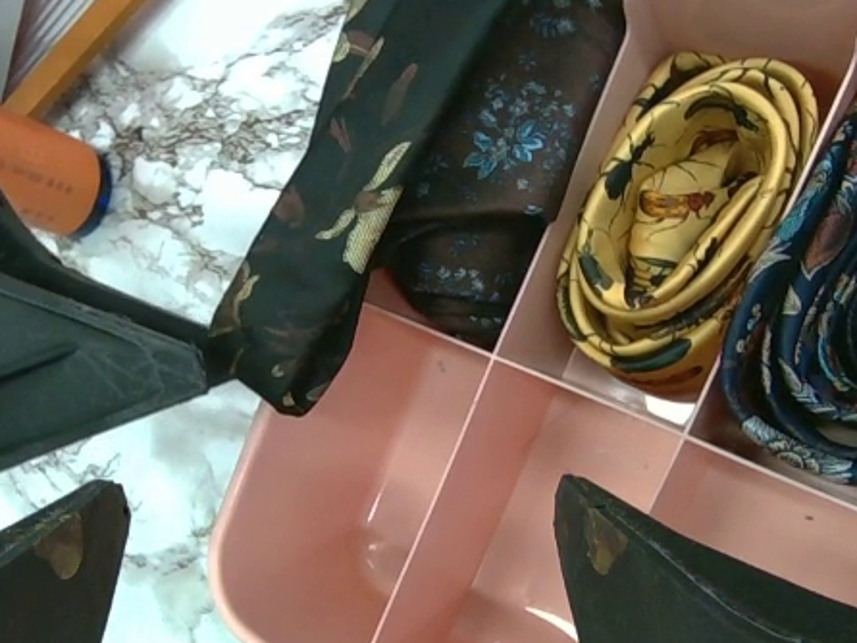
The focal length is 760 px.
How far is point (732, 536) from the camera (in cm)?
24.8
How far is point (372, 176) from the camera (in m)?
0.198
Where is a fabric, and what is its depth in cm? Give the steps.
Location: (680, 212)
Opposite edges: (608, 368), (752, 59)
Span in pixels = √((752 − 608)² + (368 − 59)²) = 341 px
Actual span ≈ 9.3 cm
Depth = focal length × actual span / span in pixels = 760 × 9.3 / 341 = 20.7 cm
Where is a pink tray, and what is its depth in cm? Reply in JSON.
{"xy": [364, 568], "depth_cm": 30.7}
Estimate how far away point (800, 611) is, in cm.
8.0
